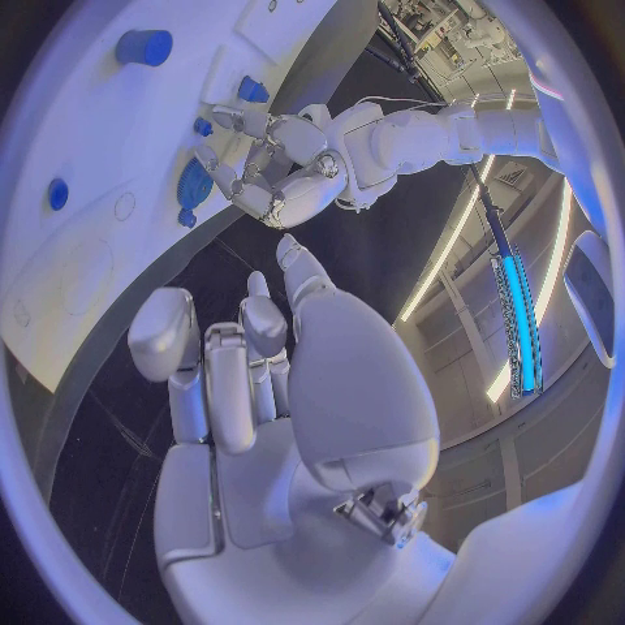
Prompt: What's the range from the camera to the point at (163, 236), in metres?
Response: I'd say 0.178 m.

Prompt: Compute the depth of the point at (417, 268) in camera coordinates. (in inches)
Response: Maybe 38.9 in.

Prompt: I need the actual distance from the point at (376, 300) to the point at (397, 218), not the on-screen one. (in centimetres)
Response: About 44.1 cm, straight-line.

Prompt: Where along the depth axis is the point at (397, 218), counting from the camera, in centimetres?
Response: It's 82.4 cm away.

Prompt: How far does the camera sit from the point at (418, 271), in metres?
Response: Its depth is about 0.993 m.

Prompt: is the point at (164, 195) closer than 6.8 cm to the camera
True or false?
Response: false

